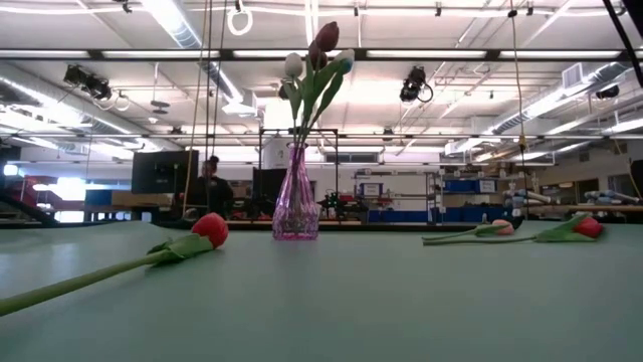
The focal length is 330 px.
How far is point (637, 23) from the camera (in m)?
0.37
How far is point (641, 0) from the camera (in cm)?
35.5
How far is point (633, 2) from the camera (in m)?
0.36
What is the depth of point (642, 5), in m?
0.36
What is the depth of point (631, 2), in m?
0.36
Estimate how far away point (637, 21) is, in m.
0.37
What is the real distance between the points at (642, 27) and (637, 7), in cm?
2.3
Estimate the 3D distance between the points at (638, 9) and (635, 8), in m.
0.003
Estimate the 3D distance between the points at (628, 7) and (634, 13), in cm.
0.9
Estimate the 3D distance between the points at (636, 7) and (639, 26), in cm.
2.1
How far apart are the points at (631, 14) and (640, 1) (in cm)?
1.4
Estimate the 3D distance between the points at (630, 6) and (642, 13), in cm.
1.4
